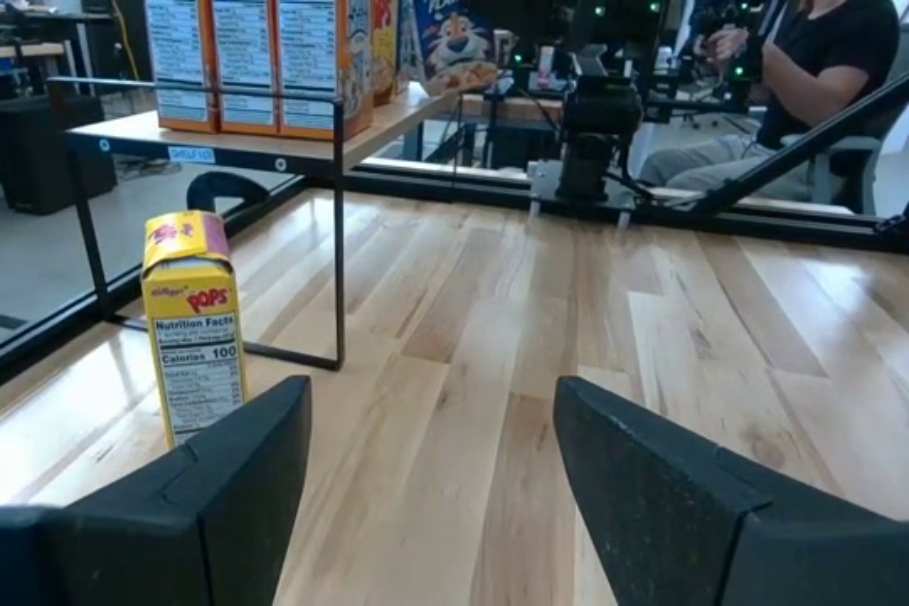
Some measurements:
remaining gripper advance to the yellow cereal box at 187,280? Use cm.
That'd be 13.2 cm.
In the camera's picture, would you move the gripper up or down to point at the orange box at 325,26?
The gripper should go up.
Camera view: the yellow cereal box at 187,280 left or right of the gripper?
For the yellow cereal box at 187,280, it's left.
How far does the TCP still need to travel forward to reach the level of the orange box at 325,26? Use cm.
25.9 cm ahead.
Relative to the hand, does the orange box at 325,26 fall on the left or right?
Left, that's it.
